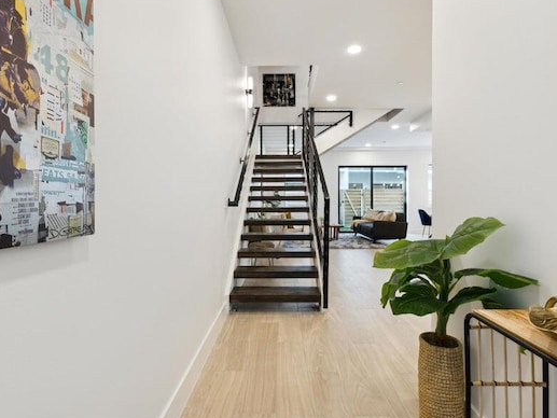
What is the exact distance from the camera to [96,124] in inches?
39.5

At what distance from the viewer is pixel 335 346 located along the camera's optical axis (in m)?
2.63

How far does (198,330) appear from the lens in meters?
2.25

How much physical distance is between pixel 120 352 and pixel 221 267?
202 centimetres

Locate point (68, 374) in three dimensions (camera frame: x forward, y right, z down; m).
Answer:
(0.89, -0.59, 0.47)

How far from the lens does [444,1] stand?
1.91 m

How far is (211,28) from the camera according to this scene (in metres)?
2.69

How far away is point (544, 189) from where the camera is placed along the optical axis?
1.21 meters

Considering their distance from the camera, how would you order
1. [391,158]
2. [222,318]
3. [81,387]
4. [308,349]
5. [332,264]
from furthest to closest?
1. [391,158]
2. [332,264]
3. [222,318]
4. [308,349]
5. [81,387]

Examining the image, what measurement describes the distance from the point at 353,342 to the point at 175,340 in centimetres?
160

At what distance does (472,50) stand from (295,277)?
268 centimetres

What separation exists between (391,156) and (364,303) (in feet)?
31.1

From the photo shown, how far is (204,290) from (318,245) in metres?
1.91

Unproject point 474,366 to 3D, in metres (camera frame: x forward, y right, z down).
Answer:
(1.71, 1.04, 0.84)

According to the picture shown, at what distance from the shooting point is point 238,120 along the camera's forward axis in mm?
4566

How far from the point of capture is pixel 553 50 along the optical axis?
1.15m

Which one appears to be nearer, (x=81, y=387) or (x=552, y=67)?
(x=81, y=387)

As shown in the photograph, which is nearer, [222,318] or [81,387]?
[81,387]

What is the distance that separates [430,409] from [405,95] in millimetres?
5991

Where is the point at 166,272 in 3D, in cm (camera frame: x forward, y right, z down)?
(163, -58, 33)

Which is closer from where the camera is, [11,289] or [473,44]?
[11,289]

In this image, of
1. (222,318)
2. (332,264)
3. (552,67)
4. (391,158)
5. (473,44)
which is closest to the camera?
(552,67)

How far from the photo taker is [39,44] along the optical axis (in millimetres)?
728
